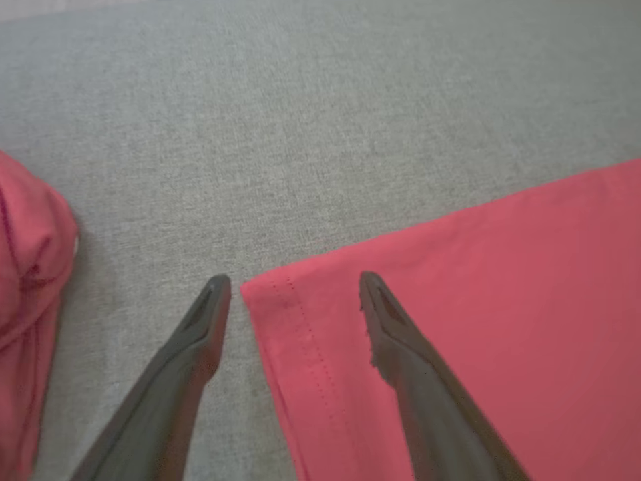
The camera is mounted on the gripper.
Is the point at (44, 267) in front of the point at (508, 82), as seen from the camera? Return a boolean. True
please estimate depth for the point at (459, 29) About 20.6 cm
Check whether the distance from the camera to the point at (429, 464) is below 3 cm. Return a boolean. False
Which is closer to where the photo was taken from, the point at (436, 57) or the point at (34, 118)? The point at (34, 118)
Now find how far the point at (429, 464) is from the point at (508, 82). About 19.7 cm
